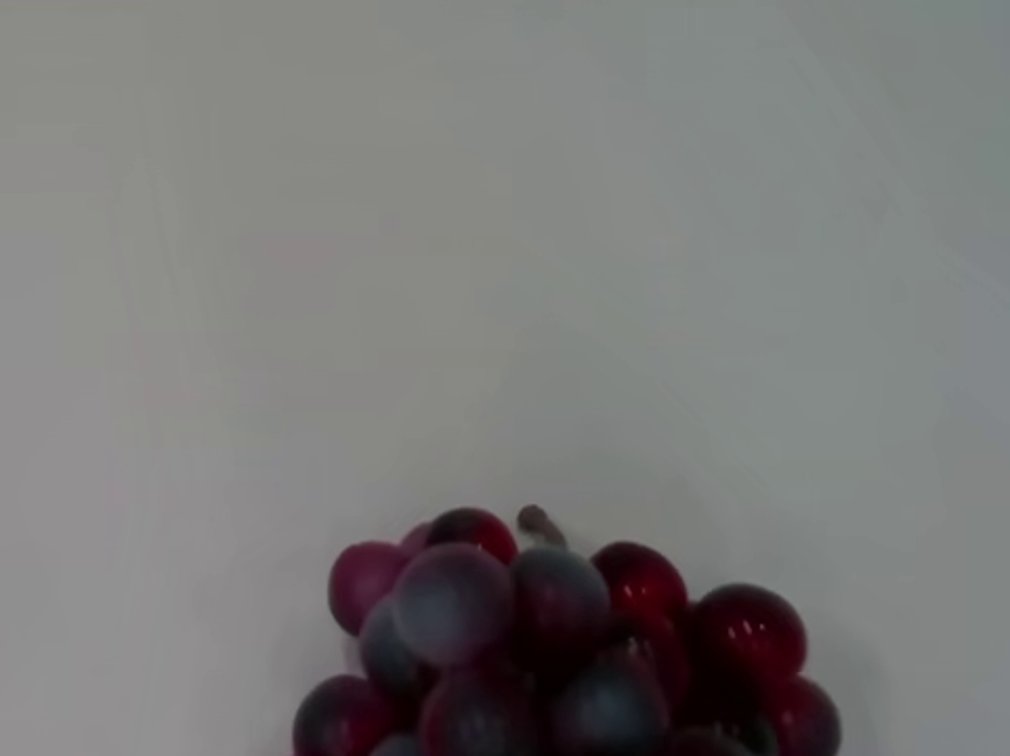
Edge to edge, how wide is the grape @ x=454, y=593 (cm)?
1.7 cm

